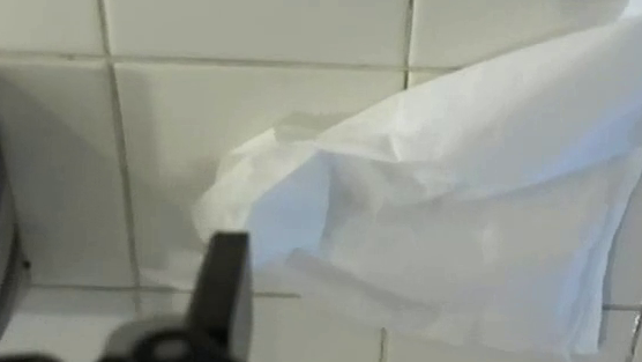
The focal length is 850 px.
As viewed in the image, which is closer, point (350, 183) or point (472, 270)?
point (350, 183)

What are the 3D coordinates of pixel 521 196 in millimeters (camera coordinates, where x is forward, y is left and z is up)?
(330, -78, -6)

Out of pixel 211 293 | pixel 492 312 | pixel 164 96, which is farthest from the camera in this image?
pixel 492 312

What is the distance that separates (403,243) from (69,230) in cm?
14.1

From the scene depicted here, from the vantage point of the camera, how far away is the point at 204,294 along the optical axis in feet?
0.435

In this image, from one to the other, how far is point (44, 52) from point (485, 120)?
16.4 centimetres

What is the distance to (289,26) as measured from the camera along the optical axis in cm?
30.3

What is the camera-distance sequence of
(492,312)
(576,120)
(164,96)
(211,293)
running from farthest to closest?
1. (492,312)
2. (164,96)
3. (576,120)
4. (211,293)

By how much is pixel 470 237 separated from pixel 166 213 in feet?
0.409

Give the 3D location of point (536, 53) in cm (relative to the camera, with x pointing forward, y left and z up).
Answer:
(29.4, -7.5, 4.4)

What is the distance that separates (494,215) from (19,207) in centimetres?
19.6

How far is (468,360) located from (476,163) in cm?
13.0

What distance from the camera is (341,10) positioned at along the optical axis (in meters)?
0.299

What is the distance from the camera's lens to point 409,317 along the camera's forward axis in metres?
0.363

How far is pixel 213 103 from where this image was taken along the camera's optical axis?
322 millimetres

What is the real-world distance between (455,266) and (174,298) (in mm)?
126

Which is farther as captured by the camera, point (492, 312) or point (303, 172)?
point (492, 312)

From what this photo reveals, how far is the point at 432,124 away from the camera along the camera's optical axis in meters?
0.295

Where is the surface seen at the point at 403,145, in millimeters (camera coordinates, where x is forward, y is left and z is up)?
(296, -29, 13)

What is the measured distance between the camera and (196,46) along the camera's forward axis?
310 mm

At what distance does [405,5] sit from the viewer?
0.296 m

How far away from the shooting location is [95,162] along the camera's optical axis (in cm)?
34.0
